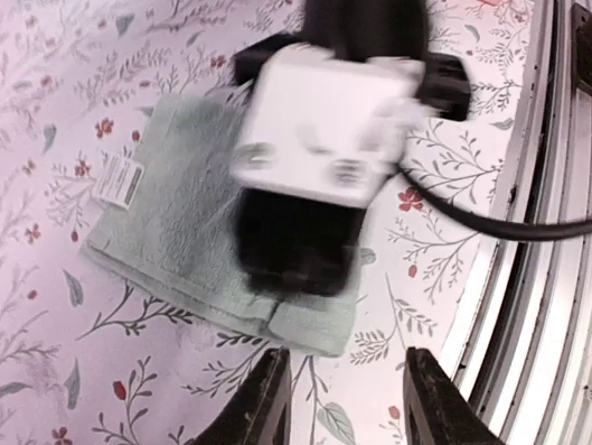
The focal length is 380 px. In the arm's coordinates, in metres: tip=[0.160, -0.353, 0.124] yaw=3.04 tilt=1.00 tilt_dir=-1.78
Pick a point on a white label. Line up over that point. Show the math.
White label: at (115, 188)
Where the gripper would land: (315, 373)
Gap right in the image ~ -0.138 m
Gap up in the image ~ 0.102 m
Image right, in the arm's axes = (cos(yaw), sin(yaw)) = (cos(3.04), sin(3.04)) = (-0.995, 0.101)
Image up, in the arm's axes = (-sin(yaw), cos(yaw)) = (-0.101, -0.995)
Move = gap right * image right + gap up * image up = -0.138 * (-0.995, 0.101) + 0.102 * (-0.101, -0.995) = (0.127, -0.115) m
New position = tip + move = (0.160, -0.353) + (0.127, -0.115) = (0.287, -0.468) m
Length of the move = sqrt(0.127**2 + (-0.115)**2) = 0.171 m
Lined up before moving (within 0.02 m)? 0.171 >= 0.02, so no
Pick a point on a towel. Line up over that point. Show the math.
Towel: at (172, 244)
Where the gripper would land: (315, 373)
Gap right in the image ~ -0.089 m
Gap up in the image ~ 0.068 m
Image right, in the arm's axes = (cos(yaw), sin(yaw)) = (cos(3.04), sin(3.04)) = (-0.995, 0.101)
Image up, in the arm's axes = (-sin(yaw), cos(yaw)) = (-0.101, -0.995)
Move = gap right * image right + gap up * image up = -0.089 * (-0.995, 0.101) + 0.068 * (-0.101, -0.995) = (0.082, -0.077) m
New position = tip + move = (0.160, -0.353) + (0.082, -0.077) = (0.242, -0.430) m
Length of the move = sqrt(0.082**2 + (-0.077)**2) = 0.112 m
Lined up before moving (within 0.02 m)? 0.112 >= 0.02, so no
